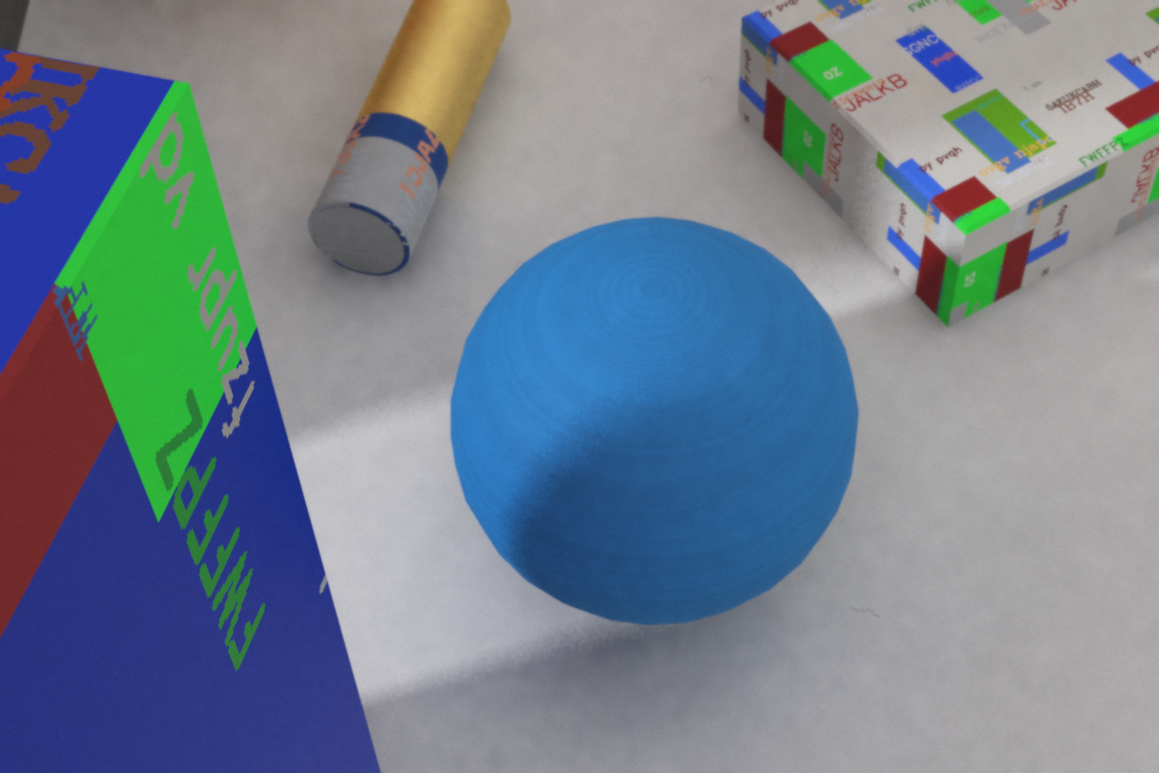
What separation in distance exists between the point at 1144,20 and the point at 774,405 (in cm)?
14.3

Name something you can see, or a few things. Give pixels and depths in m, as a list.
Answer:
- ball (654, 421): 0.272 m

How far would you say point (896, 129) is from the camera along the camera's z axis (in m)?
0.351

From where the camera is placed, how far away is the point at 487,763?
30.6 cm

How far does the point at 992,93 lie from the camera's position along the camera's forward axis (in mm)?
356

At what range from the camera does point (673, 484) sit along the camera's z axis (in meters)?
0.274

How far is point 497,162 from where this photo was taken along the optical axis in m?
0.389

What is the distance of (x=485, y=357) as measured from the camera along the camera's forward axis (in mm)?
289

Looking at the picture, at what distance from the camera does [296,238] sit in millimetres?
378

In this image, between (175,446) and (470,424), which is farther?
(470,424)

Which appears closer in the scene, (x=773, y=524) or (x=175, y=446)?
(x=175, y=446)

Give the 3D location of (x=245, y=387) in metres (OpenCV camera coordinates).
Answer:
(-0.033, 0.000, 0.182)

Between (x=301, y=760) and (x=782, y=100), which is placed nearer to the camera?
(x=301, y=760)

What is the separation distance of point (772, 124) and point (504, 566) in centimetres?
11.4

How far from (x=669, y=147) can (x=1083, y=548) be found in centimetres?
12.2

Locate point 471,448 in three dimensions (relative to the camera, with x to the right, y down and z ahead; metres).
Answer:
(-0.017, 0.010, 0.290)

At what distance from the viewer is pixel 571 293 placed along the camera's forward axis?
0.282 metres

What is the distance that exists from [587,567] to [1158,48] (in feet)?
0.543
